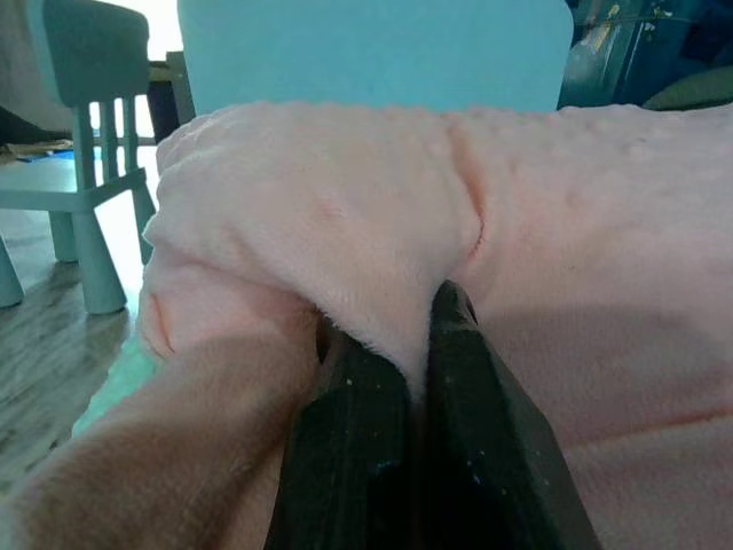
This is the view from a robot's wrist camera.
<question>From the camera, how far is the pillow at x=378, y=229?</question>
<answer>About 0.081 m.</answer>
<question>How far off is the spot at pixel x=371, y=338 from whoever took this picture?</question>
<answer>Depth: 0.068 m.</answer>
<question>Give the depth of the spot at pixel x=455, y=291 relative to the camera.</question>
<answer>Around 0.079 m.</answer>
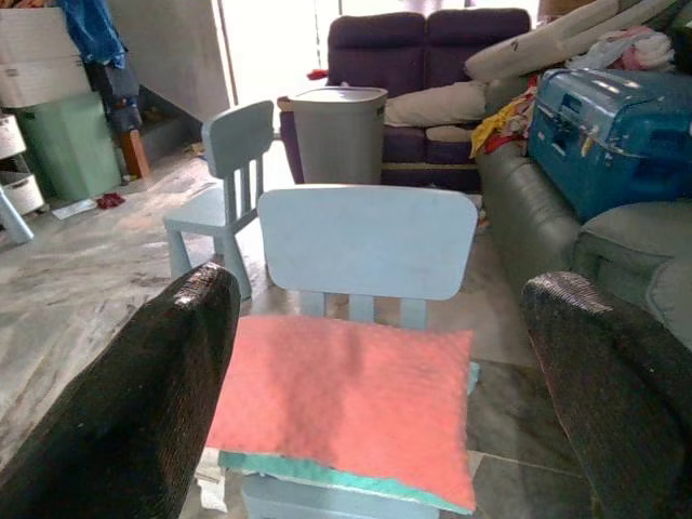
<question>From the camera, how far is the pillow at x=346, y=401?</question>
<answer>About 0.603 m.</answer>
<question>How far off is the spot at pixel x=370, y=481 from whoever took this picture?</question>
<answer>Depth: 0.614 m.</answer>
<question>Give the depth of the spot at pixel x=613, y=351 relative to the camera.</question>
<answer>Around 0.068 m.</answer>
